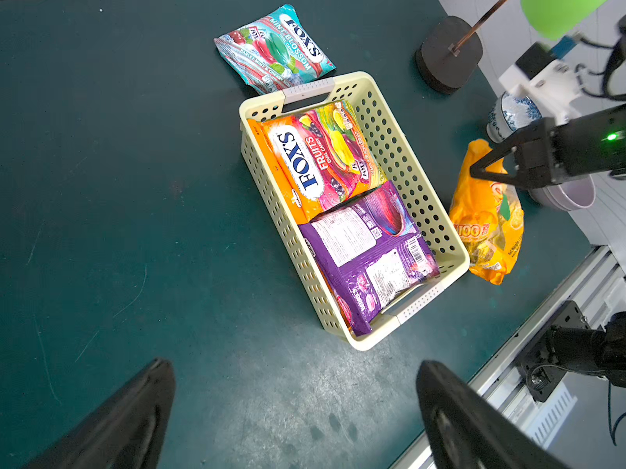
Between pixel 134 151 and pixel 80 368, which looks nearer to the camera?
pixel 80 368

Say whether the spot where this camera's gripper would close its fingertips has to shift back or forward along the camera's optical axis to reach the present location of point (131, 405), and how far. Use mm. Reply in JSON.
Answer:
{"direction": "back", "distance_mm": 23}

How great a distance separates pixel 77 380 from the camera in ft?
0.820

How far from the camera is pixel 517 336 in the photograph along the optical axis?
46.6 centimetres

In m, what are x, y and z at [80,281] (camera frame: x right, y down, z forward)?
(-0.250, 0.048, 0.266)

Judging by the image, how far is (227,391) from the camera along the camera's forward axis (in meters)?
0.297

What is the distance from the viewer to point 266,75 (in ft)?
1.270

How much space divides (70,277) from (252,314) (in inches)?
7.81

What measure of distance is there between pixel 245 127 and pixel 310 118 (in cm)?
9.4

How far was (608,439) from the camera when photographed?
486 mm

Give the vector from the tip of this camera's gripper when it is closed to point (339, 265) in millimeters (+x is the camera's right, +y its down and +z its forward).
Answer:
(35, -16, 201)

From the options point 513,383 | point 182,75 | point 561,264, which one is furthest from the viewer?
point 561,264

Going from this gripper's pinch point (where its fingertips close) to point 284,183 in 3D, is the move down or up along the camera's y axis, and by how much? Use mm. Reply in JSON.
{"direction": "up", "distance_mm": 105}

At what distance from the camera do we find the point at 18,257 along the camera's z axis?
0.251 metres

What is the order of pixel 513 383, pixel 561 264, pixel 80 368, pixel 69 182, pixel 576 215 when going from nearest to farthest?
pixel 80 368
pixel 69 182
pixel 513 383
pixel 561 264
pixel 576 215

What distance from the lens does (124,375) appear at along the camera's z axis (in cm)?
26.5

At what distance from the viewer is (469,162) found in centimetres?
40.8

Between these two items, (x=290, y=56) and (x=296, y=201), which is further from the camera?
(x=290, y=56)

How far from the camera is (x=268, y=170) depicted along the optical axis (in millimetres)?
291

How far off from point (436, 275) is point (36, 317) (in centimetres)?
45.4

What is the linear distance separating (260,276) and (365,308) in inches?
5.28

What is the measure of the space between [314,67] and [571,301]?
1.984 ft

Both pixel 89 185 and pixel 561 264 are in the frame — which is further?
pixel 561 264

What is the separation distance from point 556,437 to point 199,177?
2.143 ft

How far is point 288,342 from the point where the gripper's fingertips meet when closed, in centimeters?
25.1

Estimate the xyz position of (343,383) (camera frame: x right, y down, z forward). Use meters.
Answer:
(0.038, 0.179, 0.347)

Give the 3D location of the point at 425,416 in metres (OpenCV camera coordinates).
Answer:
(0.039, 0.059, 0.096)
